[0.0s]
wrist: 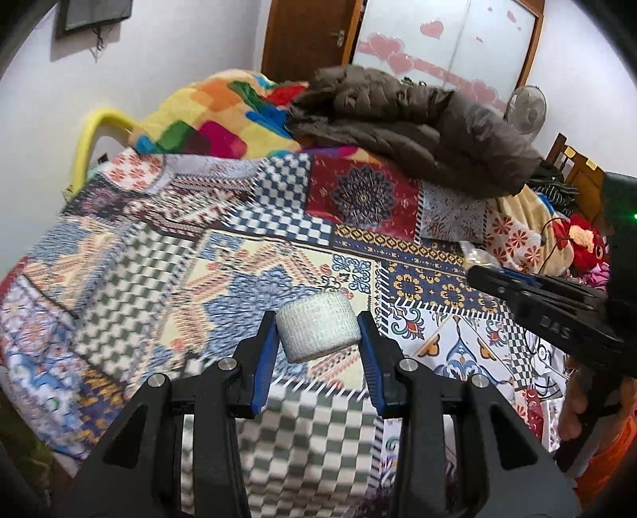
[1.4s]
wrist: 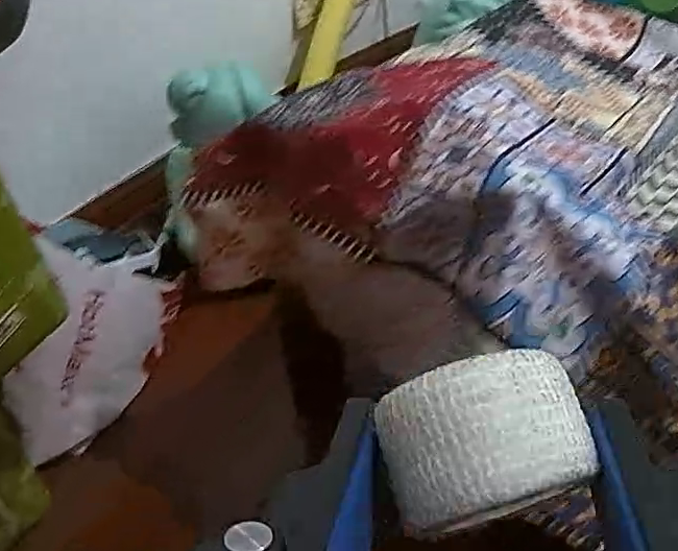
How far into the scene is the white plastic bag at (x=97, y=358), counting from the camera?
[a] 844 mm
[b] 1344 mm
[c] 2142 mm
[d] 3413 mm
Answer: a
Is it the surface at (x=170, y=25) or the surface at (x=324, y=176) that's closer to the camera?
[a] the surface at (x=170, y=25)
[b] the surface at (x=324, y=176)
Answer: b
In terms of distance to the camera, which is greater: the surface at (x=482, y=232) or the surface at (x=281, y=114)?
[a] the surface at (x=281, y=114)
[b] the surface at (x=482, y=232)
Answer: a
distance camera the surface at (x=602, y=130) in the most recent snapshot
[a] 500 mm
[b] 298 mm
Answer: a
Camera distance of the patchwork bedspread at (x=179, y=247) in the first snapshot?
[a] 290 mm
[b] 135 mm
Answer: a
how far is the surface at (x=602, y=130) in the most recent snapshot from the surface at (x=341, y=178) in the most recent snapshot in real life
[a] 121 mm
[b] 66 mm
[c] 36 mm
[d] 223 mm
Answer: d
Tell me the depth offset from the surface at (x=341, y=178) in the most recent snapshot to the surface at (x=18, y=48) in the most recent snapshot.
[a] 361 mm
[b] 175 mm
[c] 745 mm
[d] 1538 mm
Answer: a
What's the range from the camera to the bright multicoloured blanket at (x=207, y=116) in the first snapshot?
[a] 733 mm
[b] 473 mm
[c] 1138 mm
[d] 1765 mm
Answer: b
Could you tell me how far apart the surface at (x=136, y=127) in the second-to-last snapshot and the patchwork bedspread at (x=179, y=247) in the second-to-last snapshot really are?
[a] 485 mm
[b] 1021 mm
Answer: a
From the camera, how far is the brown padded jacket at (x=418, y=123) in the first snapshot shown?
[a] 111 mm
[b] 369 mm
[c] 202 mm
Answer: b
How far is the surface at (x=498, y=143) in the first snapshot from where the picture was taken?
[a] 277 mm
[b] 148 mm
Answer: a
